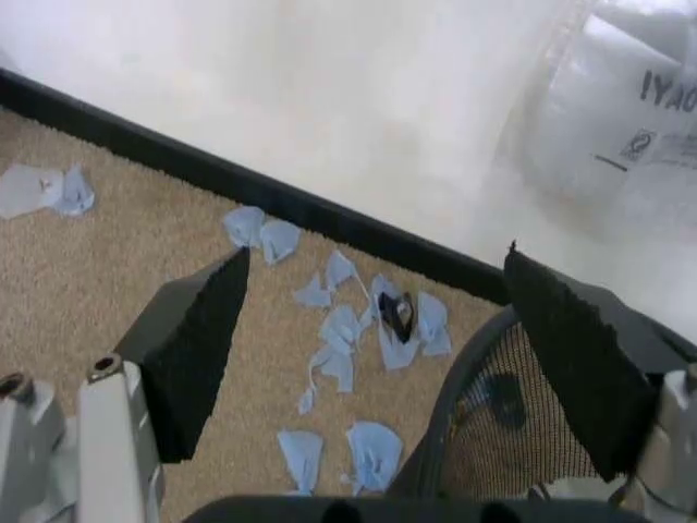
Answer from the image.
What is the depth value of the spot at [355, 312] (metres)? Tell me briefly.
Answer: From where the picture was taken, the spot at [355, 312] is about 0.480 metres away.
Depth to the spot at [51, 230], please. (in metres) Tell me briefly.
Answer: Measured from the camera, the spot at [51, 230] is 0.435 metres away.
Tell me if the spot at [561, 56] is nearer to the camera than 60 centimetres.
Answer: yes
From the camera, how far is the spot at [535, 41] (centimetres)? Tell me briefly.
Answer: The camera sees the spot at [535, 41] at a depth of 32.8 centimetres.
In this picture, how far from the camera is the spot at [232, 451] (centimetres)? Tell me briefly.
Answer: The depth of the spot at [232, 451] is 37.2 centimetres.
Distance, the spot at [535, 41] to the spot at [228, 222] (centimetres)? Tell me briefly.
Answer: Measured point to point, the spot at [535, 41] and the spot at [228, 222] are 39.9 centimetres apart.
